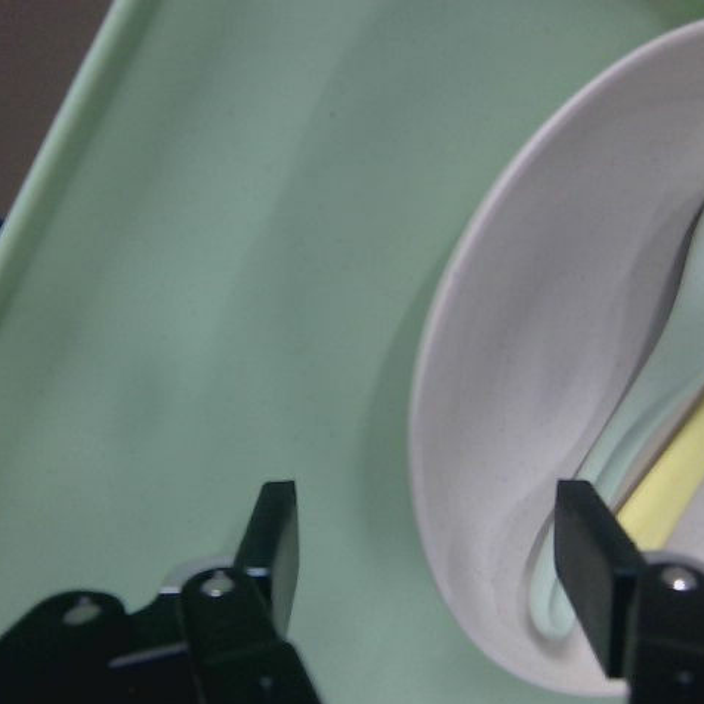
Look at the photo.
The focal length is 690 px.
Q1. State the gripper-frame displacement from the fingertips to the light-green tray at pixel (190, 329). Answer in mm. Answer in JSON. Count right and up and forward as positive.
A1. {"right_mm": -55, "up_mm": 43, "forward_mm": 7}

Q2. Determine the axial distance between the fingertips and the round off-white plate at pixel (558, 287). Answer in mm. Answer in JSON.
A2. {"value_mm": 44}

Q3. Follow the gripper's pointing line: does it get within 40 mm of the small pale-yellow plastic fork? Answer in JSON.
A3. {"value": false}

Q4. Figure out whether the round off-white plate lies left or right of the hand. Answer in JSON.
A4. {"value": "right"}

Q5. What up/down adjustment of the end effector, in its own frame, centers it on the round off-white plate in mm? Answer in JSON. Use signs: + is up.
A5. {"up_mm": 49}

